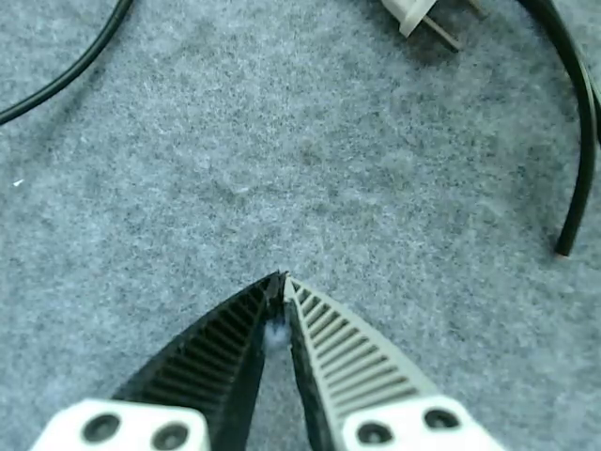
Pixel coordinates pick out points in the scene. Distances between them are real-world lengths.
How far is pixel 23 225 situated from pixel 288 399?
0.102m

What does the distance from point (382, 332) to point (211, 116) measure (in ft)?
0.294

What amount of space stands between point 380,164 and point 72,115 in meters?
0.103

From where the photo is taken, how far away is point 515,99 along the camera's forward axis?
139 mm

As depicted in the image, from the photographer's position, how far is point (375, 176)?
13.9 centimetres

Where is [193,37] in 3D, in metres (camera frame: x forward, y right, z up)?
(0.143, -0.035, 0.064)

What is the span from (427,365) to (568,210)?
0.066 meters

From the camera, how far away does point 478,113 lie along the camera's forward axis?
13.9 centimetres

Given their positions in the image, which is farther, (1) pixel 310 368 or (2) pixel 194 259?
(2) pixel 194 259

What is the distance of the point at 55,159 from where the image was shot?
0.140 m

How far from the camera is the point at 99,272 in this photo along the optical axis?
5.38 inches

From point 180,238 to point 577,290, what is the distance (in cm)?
12.8

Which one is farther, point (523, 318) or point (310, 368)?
point (523, 318)

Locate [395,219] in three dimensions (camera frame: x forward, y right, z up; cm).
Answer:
(13.8, 3.1, 0.2)

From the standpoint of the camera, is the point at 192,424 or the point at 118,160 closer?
the point at 192,424

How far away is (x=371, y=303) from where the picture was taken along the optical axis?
0.136m

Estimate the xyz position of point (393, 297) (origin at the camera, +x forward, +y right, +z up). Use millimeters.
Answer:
(136, 30, -23)

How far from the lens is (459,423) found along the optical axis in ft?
0.238

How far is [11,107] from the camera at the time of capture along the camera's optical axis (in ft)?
0.438

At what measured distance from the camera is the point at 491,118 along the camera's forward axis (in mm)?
139

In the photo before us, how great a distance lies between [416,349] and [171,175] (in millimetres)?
97
